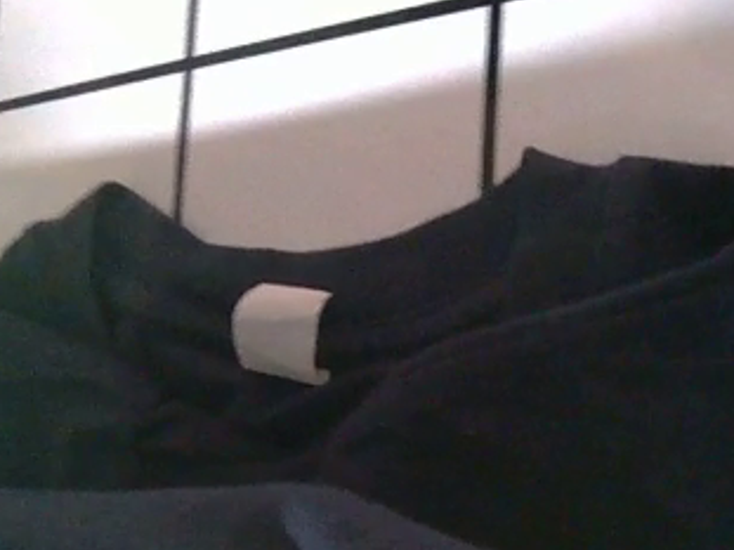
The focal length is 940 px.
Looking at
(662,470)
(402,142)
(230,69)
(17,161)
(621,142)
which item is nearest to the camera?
(662,470)

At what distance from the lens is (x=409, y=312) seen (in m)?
0.217

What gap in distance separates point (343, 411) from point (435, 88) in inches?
3.18

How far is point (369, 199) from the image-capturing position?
0.235 metres

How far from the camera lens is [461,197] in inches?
8.66

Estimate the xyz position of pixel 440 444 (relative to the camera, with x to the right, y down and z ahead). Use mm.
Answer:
(16, 36, 195)

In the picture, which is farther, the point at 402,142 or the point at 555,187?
the point at 402,142

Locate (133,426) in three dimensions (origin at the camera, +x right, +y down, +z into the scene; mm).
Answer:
(-63, 41, 250)

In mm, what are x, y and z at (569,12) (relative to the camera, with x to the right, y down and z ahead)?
(45, -58, 212)

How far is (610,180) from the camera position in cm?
19.4

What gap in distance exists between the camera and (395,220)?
230mm

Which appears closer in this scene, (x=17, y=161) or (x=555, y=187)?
(x=555, y=187)

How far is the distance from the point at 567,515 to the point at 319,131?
0.394ft

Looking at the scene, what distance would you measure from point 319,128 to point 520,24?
0.059 m

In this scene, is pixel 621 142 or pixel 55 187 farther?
pixel 55 187

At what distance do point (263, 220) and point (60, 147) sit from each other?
0.093 m

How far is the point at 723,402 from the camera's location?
169 millimetres

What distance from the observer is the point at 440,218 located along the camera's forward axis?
0.219m

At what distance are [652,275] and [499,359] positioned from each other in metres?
0.035

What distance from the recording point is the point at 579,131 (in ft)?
0.676

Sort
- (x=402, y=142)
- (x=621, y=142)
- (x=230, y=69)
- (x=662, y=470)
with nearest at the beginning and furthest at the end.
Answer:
(x=662, y=470), (x=621, y=142), (x=402, y=142), (x=230, y=69)

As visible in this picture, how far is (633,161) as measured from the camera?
0.634 ft

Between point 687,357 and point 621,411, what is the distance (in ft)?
0.053
